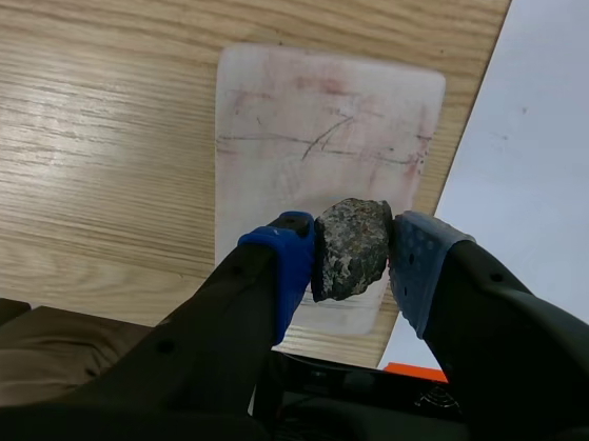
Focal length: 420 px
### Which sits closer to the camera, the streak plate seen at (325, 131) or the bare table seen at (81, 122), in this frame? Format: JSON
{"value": "streak plate"}

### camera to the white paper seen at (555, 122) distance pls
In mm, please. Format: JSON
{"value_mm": 114}

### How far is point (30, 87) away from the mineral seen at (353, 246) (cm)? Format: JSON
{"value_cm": 11.1}

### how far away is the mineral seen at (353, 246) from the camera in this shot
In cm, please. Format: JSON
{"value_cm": 12.3}

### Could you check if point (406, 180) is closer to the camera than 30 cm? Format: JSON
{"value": true}

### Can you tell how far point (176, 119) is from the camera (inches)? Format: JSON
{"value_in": 5.1}

